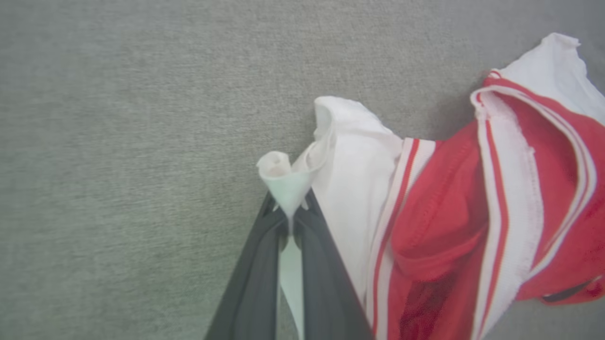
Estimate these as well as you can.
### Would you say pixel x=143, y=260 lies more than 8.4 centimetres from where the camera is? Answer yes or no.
Yes.

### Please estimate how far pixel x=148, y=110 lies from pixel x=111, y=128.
2.2 centimetres.

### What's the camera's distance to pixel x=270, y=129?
14.0 centimetres.

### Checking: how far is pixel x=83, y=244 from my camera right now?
11.2 centimetres.

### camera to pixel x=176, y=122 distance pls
13.3 centimetres.

